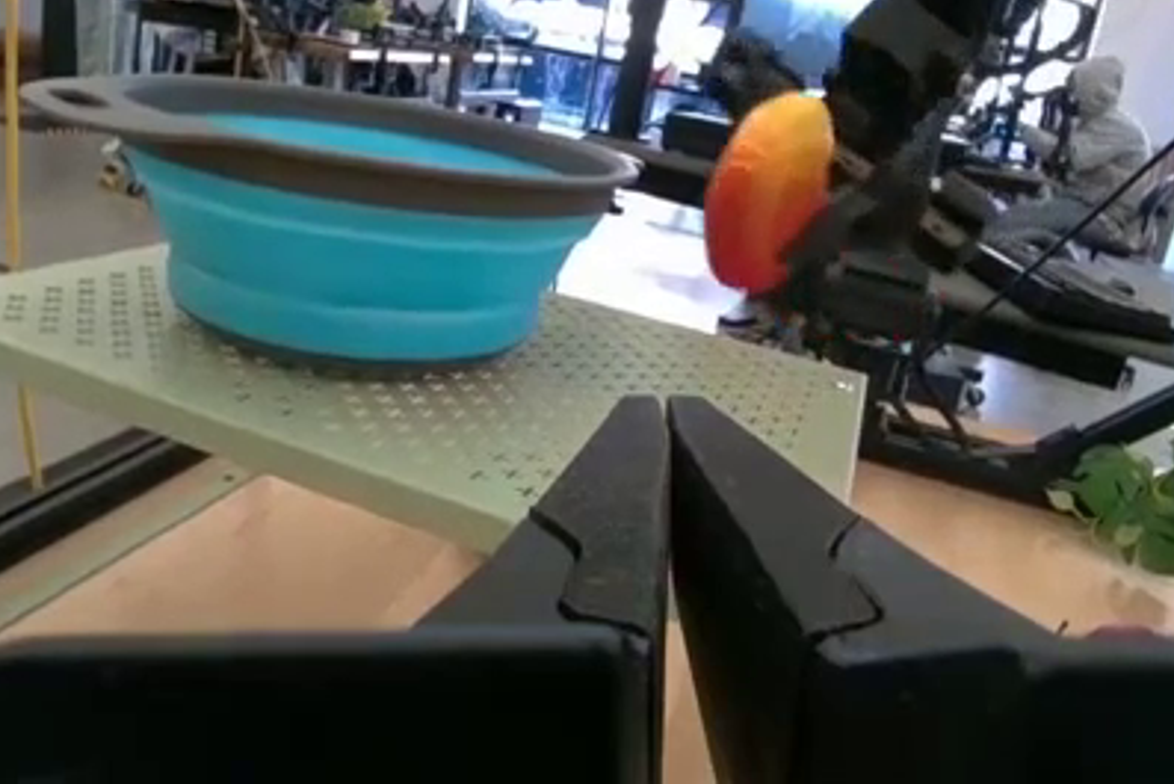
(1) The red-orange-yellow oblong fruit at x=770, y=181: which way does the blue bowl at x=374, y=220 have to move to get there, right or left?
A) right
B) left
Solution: A
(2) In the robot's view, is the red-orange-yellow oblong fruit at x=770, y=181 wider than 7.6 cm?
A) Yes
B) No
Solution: B
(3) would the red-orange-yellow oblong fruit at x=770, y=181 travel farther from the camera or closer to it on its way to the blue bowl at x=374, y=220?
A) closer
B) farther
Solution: A
